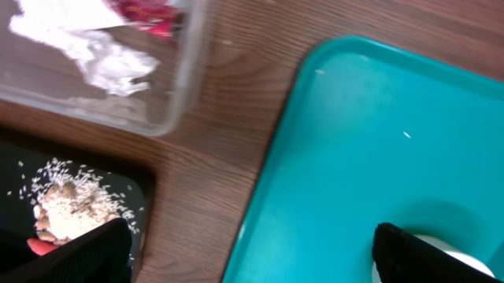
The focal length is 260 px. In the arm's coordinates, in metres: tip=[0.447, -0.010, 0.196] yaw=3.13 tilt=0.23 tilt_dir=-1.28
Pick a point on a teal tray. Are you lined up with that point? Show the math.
Teal tray: pixel (386, 154)
Where the gripper would land: (265, 131)
Gap right in the image ≈ 0.134 m
Gap up in the image ≈ -0.021 m
Image right, in the arm's axes = (cos(yaw), sin(yaw)) = (cos(3.13), sin(3.13)) = (-1.000, 0.012)
Image up, in the arm's axes = (-sin(yaw), cos(yaw)) = (-0.012, -1.000)
Move = gap right × image right + gap up × image up = 0.134 × (-1.000, 0.012) + (-0.021) × (-0.012, -1.000) = (-0.134, 0.023) m
Target = tip + move = (0.447, -0.010) + (-0.134, 0.023) = (0.313, 0.013) m
Length of the move = √((-0.134)² + 0.023²) = 0.136 m
Lined up (within 0.02 m)? 0.136 ≥ 0.02, so no
